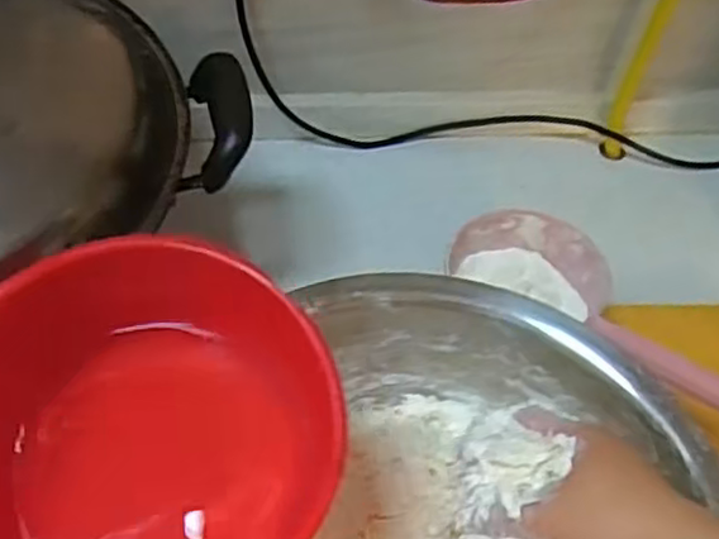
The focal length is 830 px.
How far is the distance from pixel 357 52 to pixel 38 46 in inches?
14.00

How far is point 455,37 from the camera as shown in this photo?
0.78 metres

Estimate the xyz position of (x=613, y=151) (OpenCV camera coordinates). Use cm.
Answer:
(25.3, -11.8, 83.3)

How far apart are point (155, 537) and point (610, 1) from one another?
2.028ft

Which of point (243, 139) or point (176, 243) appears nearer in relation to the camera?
point (176, 243)

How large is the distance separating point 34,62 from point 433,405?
0.33 metres

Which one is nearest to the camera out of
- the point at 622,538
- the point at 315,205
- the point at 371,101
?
the point at 622,538

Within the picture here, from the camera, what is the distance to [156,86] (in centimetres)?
52.8

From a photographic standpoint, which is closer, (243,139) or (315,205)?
(243,139)

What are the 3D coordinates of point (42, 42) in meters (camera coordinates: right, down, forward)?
(-0.185, -0.133, 0.480)

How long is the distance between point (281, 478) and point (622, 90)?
556mm

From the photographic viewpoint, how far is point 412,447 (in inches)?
20.69

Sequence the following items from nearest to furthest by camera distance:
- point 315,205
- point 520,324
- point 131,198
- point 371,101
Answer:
point 131,198 < point 520,324 < point 315,205 < point 371,101

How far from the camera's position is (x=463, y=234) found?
0.64 meters

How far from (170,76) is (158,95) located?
0.03 metres

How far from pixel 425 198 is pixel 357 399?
23.9cm

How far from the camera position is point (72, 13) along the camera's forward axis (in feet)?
1.65

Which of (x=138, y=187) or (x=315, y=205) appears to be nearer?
(x=138, y=187)

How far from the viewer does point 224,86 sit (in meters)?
0.52

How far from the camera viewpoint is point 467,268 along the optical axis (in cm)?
64.3

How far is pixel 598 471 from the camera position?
1.290 ft

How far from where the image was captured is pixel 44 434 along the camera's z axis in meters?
0.39

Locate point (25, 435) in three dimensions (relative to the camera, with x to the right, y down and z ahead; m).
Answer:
(-0.156, 0.078, 0.385)
